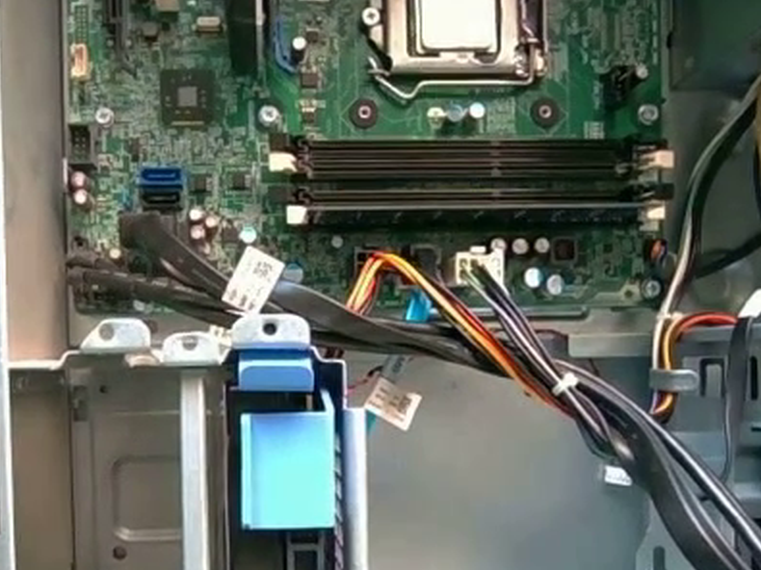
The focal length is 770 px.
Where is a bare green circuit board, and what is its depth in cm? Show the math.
Pixel: (160, 99)
Edge pixels: (70, 114), (657, 114)
Size in the image = 657 - 70 = 587 px
Physical size ≈ 24.0 cm
Distance = focal length × physical size / size in the image = 770 × 24.0 / 587 = 31.5 cm
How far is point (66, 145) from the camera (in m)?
0.298
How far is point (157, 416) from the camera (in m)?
0.323
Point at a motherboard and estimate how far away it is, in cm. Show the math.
Pixel: (324, 89)
Edge pixels: (70, 115), (661, 115)
Size in the image = 661 - 70 = 591 px
Physical size ≈ 24.2 cm
Distance = focal length × physical size / size in the image = 770 × 24.2 / 591 = 31.5 cm
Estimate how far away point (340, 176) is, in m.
0.301
